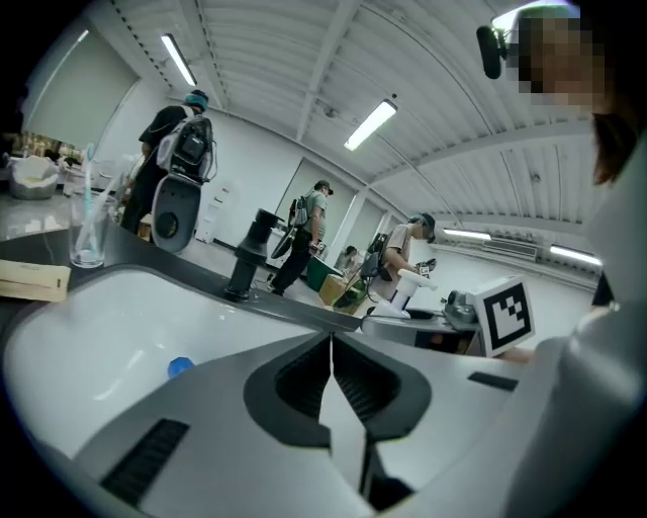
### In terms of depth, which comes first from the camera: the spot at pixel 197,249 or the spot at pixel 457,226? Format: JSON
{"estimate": "spot at pixel 197,249"}

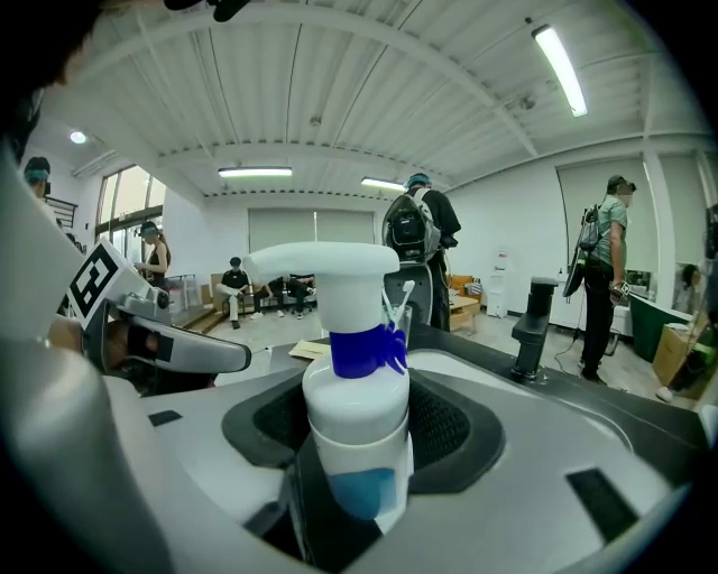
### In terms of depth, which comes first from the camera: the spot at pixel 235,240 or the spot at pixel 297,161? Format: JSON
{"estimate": "spot at pixel 297,161"}

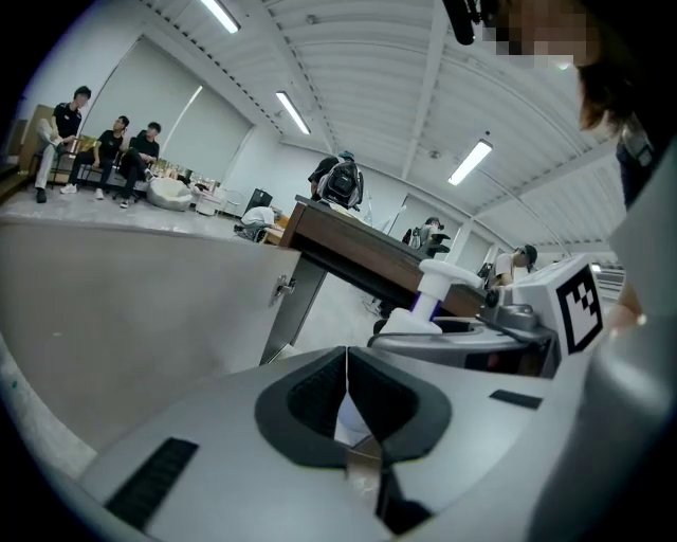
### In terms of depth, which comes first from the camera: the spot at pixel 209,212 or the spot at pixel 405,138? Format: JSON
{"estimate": "spot at pixel 405,138"}

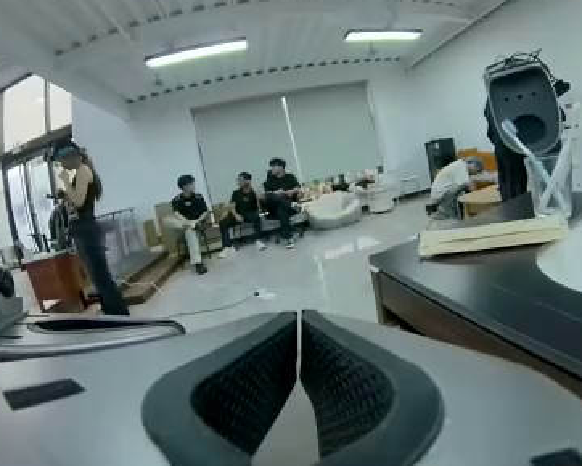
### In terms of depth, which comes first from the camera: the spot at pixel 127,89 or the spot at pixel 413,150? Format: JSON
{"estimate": "spot at pixel 127,89"}

